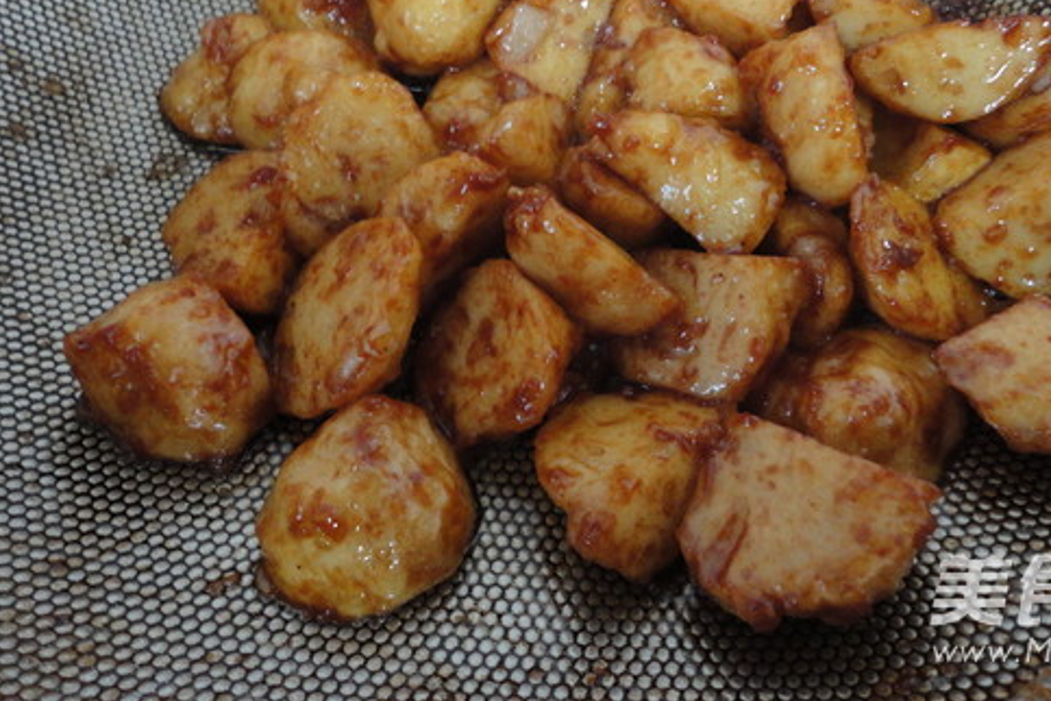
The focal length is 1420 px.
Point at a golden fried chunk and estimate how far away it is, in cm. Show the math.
Pixel: (799, 527)
Edges: (684, 517), (925, 538)
Size in pixels = sqrt((925 - 684)^2 + (538 - 517)^2) = 242 px
True size ≈ 3.6 cm
Distance = focal length * true size / size in pixels = 1420 * 3.6 / 242 = 21.1 cm
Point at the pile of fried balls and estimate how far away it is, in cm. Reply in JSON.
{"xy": [621, 234], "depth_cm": 25.4}
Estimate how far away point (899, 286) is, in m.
0.243
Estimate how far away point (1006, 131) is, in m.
0.266
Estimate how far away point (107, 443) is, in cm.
24.9
